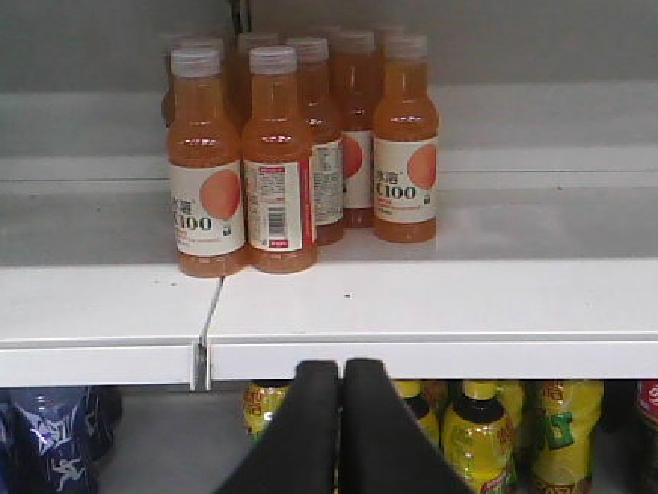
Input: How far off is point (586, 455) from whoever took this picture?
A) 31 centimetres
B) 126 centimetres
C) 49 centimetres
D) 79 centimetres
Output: D
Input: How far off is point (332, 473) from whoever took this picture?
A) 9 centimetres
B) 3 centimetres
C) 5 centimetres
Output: A
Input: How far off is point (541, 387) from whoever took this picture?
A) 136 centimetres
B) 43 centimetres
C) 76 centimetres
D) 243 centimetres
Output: C
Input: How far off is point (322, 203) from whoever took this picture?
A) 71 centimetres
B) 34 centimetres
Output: A
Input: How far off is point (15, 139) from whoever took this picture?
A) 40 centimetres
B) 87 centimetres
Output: B
